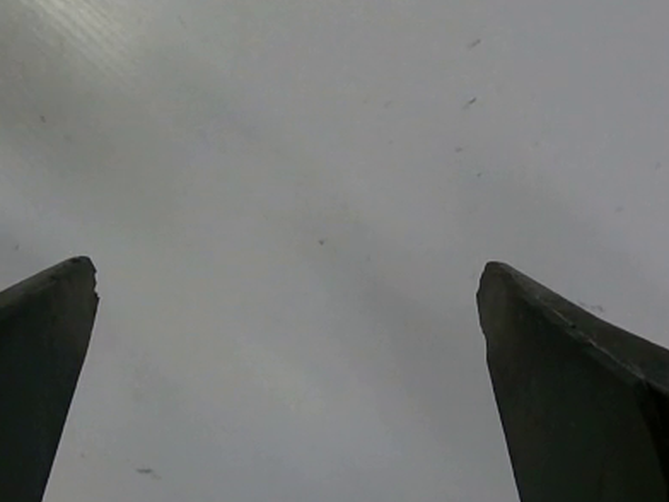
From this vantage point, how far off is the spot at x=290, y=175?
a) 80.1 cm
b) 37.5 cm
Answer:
b)
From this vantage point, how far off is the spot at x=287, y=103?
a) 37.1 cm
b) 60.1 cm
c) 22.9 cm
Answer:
a)
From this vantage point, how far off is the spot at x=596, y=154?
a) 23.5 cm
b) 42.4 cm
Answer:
b)
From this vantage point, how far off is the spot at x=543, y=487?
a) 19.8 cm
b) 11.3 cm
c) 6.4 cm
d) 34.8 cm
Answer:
b)
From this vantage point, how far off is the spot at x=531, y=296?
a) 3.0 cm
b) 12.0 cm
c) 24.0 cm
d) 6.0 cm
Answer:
b)
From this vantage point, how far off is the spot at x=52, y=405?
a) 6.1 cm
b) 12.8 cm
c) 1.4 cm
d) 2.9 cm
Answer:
b)
